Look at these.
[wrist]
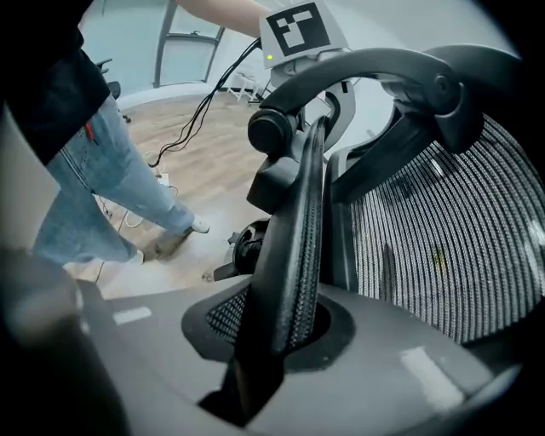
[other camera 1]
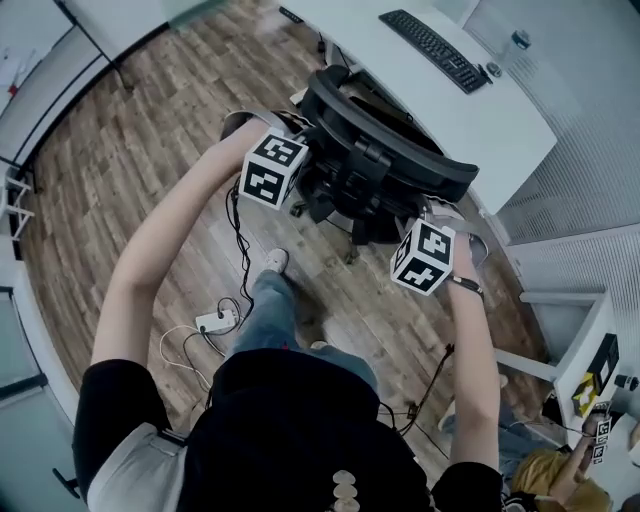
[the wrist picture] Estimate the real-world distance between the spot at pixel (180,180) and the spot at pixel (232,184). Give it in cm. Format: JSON {"answer_cm": 48}
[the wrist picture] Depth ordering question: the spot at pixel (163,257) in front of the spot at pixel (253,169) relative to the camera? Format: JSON {"answer": true}
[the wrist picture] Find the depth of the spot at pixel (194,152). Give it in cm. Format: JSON {"answer_cm": 114}
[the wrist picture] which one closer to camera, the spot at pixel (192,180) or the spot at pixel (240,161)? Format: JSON {"answer": "spot at pixel (192,180)"}
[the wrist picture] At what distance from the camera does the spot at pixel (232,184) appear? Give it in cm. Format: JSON {"answer_cm": 122}
